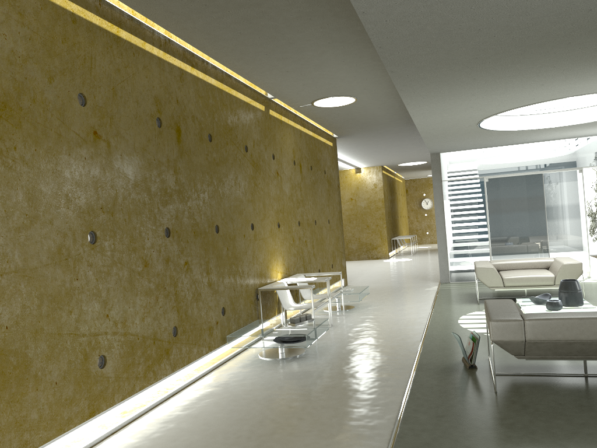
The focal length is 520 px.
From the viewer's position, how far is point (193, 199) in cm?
519

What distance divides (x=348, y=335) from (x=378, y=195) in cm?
1220

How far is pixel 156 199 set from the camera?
4557mm

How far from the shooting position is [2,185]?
9.94 ft

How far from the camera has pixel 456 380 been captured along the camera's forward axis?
441cm

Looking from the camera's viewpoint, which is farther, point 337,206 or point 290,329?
point 337,206

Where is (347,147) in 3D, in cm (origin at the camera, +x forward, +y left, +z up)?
(1310, -123, 194)

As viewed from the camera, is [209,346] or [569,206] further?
[569,206]

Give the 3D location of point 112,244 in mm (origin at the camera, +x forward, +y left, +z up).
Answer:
(3937, 1419, -158)

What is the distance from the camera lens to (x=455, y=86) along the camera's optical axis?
521cm

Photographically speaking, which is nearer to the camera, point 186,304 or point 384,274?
point 186,304

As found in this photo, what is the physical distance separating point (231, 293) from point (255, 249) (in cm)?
91

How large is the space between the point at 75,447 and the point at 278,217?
457 cm

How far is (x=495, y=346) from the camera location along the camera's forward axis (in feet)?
17.8

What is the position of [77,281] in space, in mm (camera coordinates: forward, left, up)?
(3562, 1520, -396)

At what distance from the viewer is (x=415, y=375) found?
15.2ft

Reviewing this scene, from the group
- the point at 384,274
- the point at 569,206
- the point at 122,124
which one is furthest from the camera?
the point at 384,274

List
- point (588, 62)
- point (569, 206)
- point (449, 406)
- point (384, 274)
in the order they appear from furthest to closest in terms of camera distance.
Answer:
point (384, 274) → point (569, 206) → point (588, 62) → point (449, 406)

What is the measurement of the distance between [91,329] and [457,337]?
320 cm

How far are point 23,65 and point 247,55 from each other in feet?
9.01

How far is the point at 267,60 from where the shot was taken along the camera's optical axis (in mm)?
5836

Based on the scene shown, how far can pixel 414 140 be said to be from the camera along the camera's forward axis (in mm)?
12891

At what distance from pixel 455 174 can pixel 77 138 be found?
8482mm
